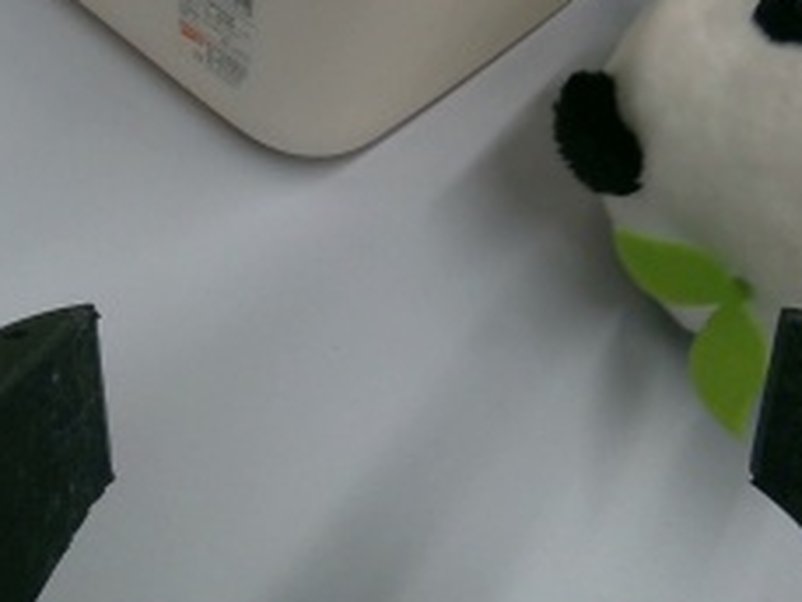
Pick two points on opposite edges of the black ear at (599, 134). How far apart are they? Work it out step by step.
Real span ≈ 1.5 cm
Edge pixels: (563, 149), (625, 125)
Span in pixels = √((625 − 563)² + (149 − 125)²) = 66 px
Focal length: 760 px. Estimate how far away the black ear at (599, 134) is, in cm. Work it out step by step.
Distance from the camera = focal length × real span ÷ span in pixels = 760 × 1.5 ÷ 66 = 17.3 cm
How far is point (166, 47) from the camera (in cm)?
23.2
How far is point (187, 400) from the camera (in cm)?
19.2
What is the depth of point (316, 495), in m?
0.186
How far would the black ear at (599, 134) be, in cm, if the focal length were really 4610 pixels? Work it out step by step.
Distance from the camera = focal length × real span ÷ span in pixels = 4610 × 1.5 ÷ 66 = 104.8 cm
